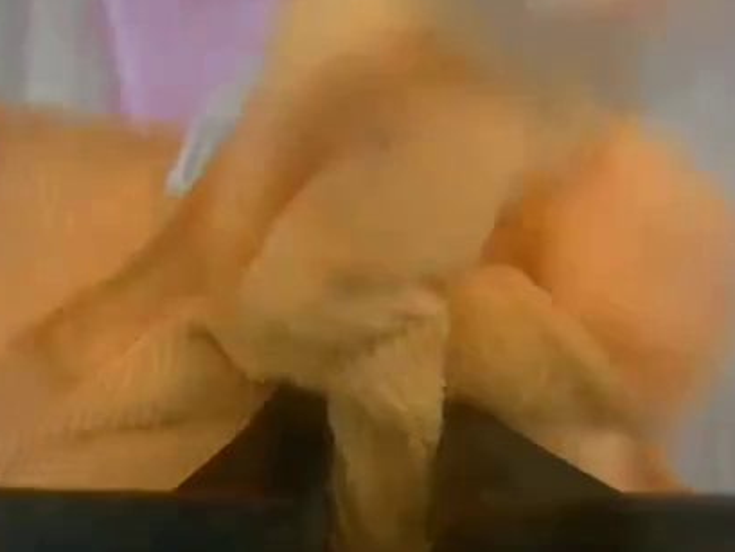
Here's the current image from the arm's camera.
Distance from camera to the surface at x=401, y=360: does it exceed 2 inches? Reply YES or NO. YES.
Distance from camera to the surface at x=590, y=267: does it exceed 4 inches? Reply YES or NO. YES.
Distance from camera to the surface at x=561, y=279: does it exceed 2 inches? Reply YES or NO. YES.
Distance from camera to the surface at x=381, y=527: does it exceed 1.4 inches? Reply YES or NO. YES.
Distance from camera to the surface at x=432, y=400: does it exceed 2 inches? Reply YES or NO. YES.
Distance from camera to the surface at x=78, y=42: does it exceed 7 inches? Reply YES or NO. NO.
